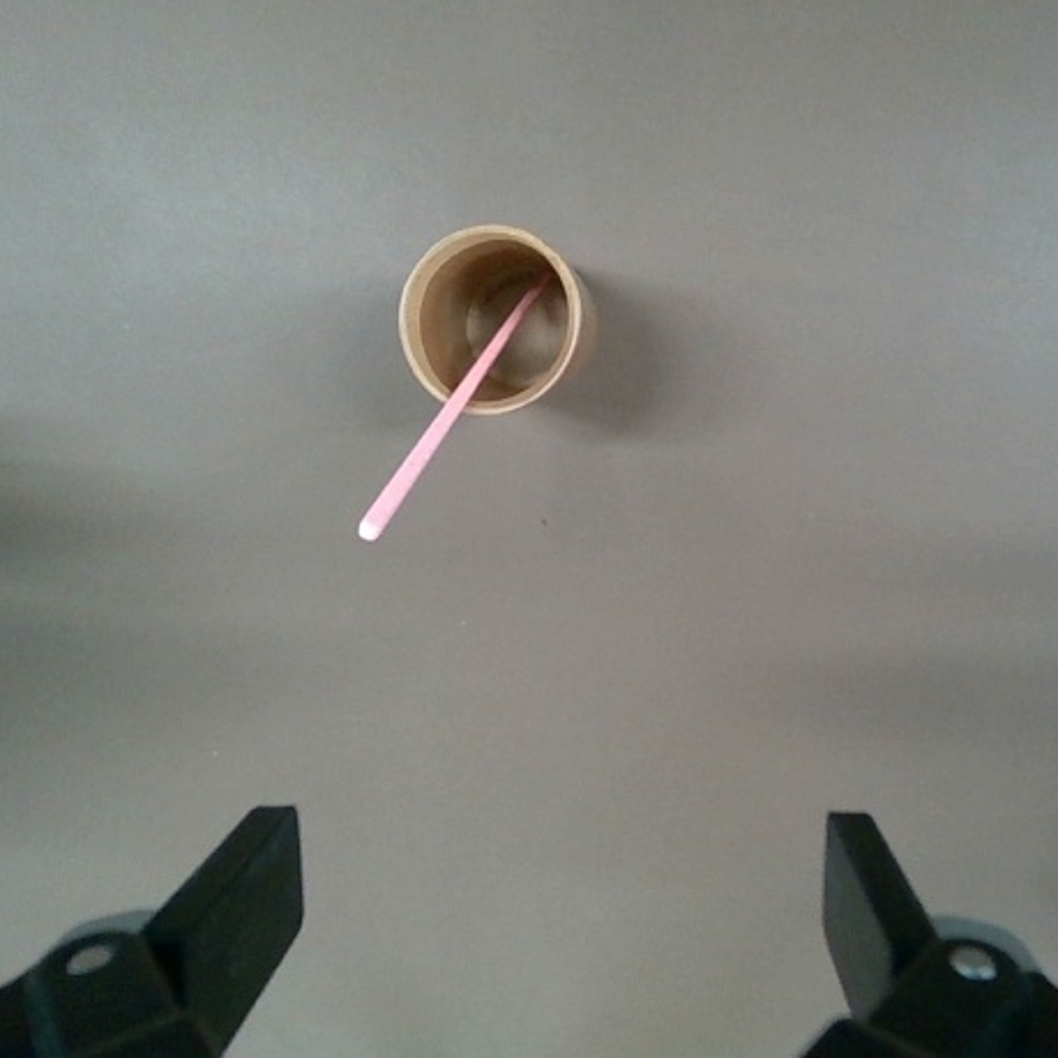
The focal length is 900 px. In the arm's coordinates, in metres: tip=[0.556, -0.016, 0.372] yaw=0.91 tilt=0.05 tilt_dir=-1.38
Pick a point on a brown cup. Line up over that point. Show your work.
Brown cup: at (457, 314)
Going straight down, the gripper lands at: (628, 509)
Gap right in the picture ≈ -0.090 m
Gap up in the picture ≈ 0.114 m
Picture right, in the arm's axes = (cos(yaw), sin(yaw)) = (cos(0.91), sin(0.91)) = (0.614, 0.790)
Picture up, in the arm's axes = (-sin(yaw), cos(yaw)) = (-0.790, 0.614)
Move = gap right * picture right + gap up * picture up = -0.090 * (0.614, 0.790) + 0.114 * (-0.790, 0.614) = (-0.145, -0.001) m
Target = tip + move = (0.556, -0.016) + (-0.145, -0.001) = (0.411, -0.017) m
Distance to move = sqrt((-0.145)^2 + (-0.001)^2) = 0.145 m
Lined up before moving (within 0.02 m)? 0.145 >= 0.02, so no
